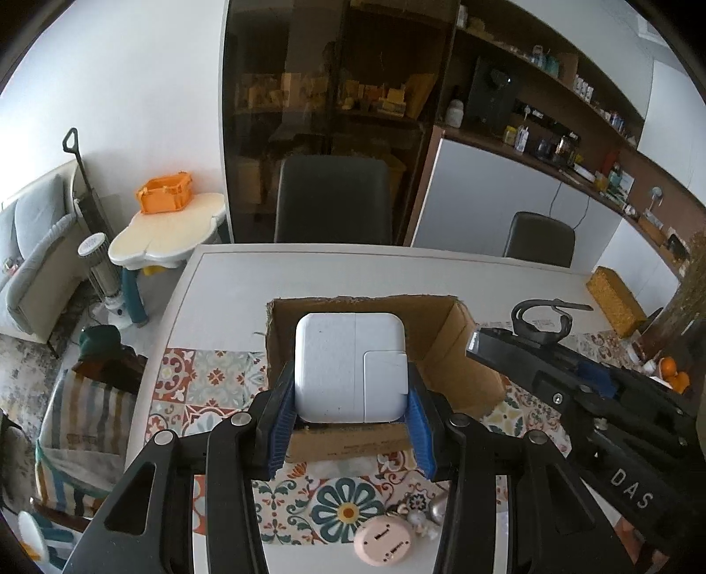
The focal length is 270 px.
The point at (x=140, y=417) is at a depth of 288 millimetres.
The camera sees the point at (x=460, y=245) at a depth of 1201 millimetres.
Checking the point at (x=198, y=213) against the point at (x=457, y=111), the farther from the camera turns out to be the point at (x=198, y=213).
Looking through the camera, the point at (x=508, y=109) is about 991 millimetres away.
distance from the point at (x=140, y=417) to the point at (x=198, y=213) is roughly 1120 millimetres
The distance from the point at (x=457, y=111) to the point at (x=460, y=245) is 652 millimetres.
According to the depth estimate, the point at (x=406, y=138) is 1032 millimetres from the camera.
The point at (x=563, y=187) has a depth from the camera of 951 millimetres.
